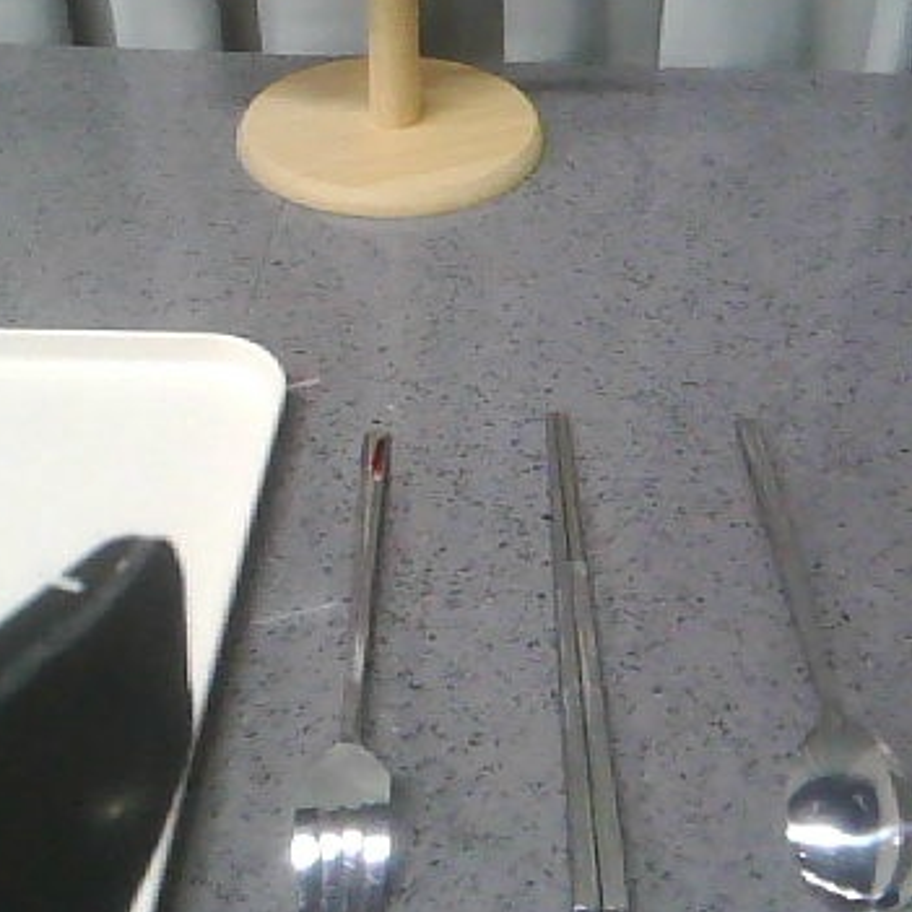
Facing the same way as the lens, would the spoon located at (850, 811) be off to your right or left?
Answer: right
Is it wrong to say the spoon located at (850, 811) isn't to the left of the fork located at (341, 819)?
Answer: no
